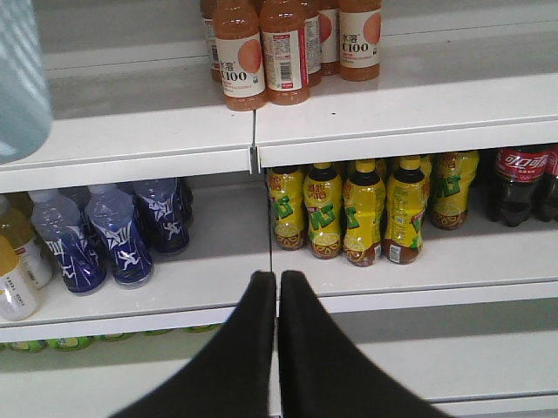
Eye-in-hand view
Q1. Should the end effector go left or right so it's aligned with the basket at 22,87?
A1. Confirmed: left.

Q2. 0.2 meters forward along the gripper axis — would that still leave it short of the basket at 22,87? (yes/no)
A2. no

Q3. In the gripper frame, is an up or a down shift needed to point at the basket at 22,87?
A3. Shift up.

